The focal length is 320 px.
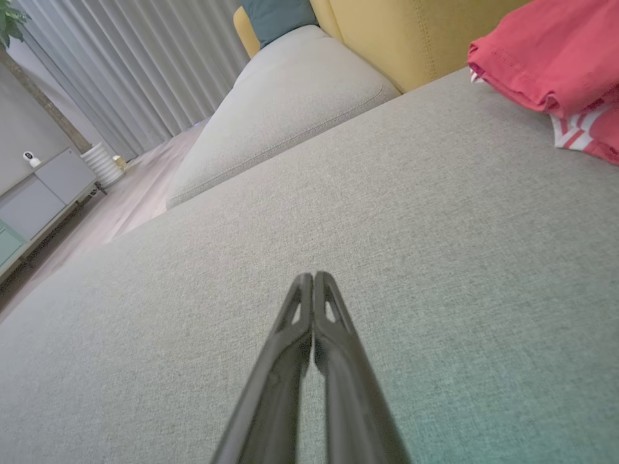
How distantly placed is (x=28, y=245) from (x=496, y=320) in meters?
2.834

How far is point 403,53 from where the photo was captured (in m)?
0.580

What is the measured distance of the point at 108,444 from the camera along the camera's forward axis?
19.1 cm

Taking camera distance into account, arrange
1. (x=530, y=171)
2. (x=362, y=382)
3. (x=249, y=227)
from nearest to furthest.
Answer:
(x=362, y=382) → (x=530, y=171) → (x=249, y=227)

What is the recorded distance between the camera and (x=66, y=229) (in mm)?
2700

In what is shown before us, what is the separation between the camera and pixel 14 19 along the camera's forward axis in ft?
8.469

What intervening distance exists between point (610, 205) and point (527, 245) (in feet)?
0.150

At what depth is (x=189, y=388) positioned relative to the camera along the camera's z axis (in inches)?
7.56

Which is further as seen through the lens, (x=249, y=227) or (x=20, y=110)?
(x=20, y=110)

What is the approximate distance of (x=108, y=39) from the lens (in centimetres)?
327.4

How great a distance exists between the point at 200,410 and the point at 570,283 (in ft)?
0.672

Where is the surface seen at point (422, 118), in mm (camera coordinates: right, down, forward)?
(109, -108, 313)

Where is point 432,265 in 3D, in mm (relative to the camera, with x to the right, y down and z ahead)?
(70, 19, 179)

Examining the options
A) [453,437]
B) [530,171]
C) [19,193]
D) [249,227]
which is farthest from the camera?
[19,193]

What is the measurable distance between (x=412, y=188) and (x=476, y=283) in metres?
0.094

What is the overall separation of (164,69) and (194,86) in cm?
32.2

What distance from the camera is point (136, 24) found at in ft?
10.584

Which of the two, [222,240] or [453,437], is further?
[222,240]

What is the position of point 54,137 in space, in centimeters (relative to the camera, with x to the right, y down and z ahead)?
(-247.3, -91.6, 309.4)

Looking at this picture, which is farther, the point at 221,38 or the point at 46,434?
the point at 221,38

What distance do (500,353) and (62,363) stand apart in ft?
1.149

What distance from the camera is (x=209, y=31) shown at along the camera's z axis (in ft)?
10.816

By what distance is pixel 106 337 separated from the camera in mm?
274
